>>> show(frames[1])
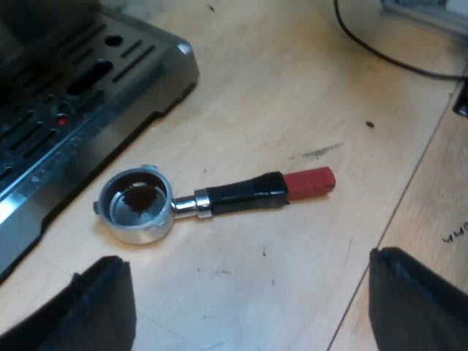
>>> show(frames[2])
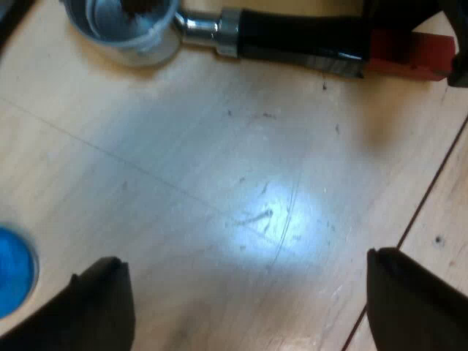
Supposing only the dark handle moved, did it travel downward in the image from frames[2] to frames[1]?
yes

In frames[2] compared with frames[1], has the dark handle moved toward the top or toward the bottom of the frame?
toward the top

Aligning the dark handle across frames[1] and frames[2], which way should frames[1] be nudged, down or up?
up

